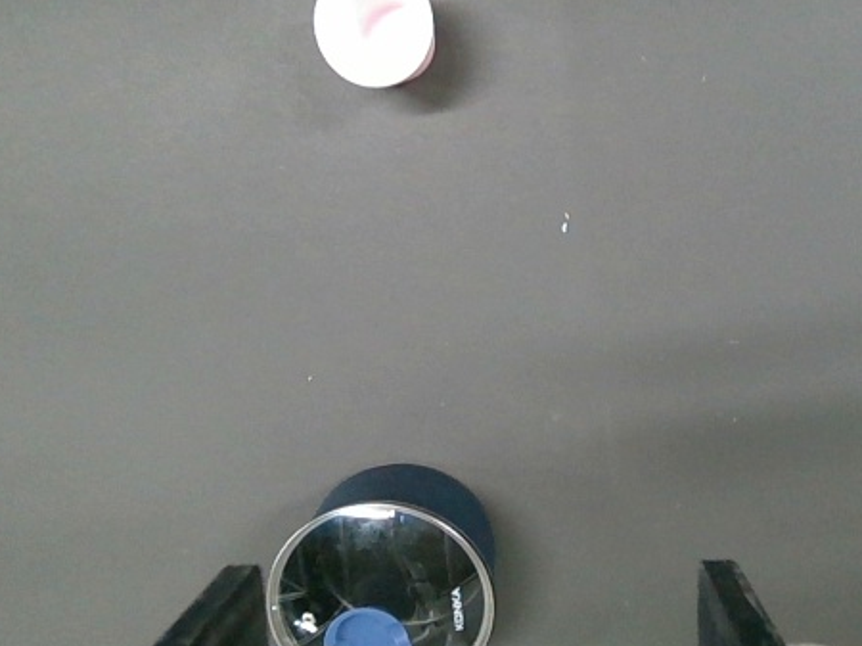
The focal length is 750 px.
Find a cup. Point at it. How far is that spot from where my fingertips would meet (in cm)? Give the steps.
Where the fingertips would meet: pixel (484, 611), depth ≈ 16.4 cm
Cup: pixel (374, 20), depth ≈ 50.2 cm
Ahead = object depth - fingertip depth = 50.2 - 16.4 = 33.8 cm
Right of the fingertips ≈ -9.6 cm
Down from the fingertips ≈ -27.3 cm
Straight-line distance = √(ahead² + right² + down²) = √(33.8² + (-9.6)² + (-27.3)²) = 44.5 cm
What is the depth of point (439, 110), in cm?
55.7
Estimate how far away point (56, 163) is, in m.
0.567
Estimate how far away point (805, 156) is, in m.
0.561
